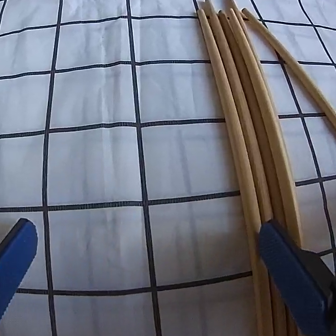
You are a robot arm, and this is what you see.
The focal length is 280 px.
1. In this picture, how far from the camera is the lone chopstick near (x=334, y=120)?
(a) 7.5 centimetres (b) 14.9 centimetres (c) 29.9 centimetres (d) 3.7 centimetres
(b)
2. Which is at a greater distance from the camera, the spot at pixel (x=152, y=234) or the spot at pixel (x=76, y=21)?
(a) the spot at pixel (x=152, y=234) (b) the spot at pixel (x=76, y=21)
(b)
3. What's the camera's distance to the spot at pixel (x=304, y=73)?
(a) 15.7 centimetres (b) 28.6 centimetres (c) 52.0 centimetres (d) 8.6 centimetres
(a)
4. Which one is closer to the lens, the spot at pixel (x=33, y=25) or the spot at pixel (x=105, y=292), in this image?
(a) the spot at pixel (x=105, y=292) (b) the spot at pixel (x=33, y=25)
(a)
5. What depth would a depth sensor at the camera report for the spot at pixel (x=103, y=258)?
(a) 24.7 centimetres (b) 11.6 centimetres
(b)
6. What's the distance to the spot at pixel (x=227, y=200) from the camera position?
(a) 7.0 centimetres (b) 13.0 centimetres
(b)
